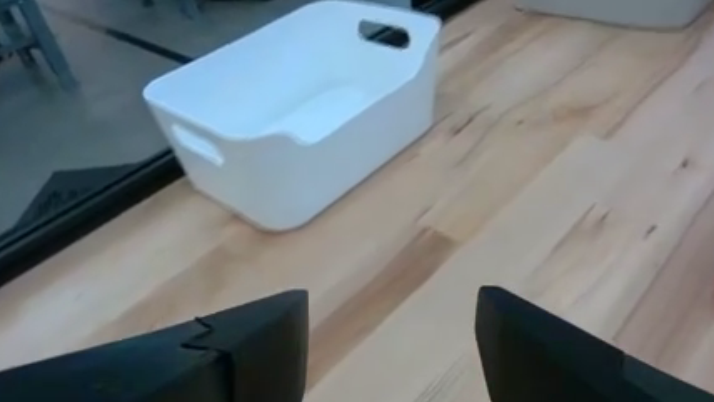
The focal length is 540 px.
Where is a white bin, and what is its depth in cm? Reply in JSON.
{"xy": [301, 104], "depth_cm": 49.9}
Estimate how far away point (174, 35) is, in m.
3.221
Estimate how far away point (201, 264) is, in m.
0.361
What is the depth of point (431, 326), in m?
0.295
